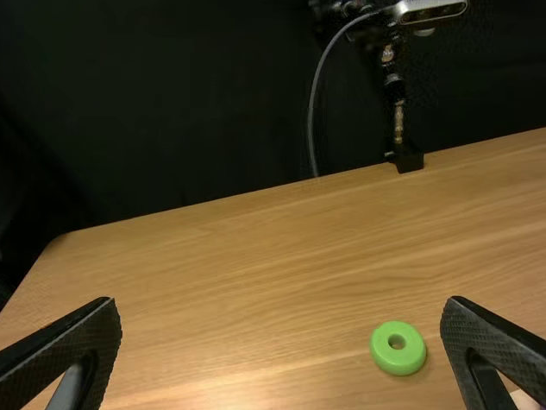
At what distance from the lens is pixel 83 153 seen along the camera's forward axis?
657 mm

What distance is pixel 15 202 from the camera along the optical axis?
2.013 feet

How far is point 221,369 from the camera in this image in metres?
0.365

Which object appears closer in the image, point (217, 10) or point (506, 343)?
point (506, 343)

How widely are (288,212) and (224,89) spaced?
25.2 centimetres

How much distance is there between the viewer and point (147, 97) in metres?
0.610

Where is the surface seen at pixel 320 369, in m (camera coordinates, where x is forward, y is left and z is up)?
(0.344, -0.048, -0.169)

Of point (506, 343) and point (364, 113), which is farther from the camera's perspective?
point (364, 113)

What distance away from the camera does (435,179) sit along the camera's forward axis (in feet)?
1.848

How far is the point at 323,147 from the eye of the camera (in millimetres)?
668

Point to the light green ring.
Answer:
(398, 348)

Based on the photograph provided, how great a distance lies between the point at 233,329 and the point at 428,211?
0.328 meters

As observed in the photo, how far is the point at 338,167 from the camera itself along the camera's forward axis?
0.691m

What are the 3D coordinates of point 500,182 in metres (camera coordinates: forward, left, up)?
(0.523, -0.358, 0.035)

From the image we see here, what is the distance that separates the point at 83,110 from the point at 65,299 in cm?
33.6

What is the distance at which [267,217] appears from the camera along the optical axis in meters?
0.569

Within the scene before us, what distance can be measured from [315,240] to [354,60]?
329mm
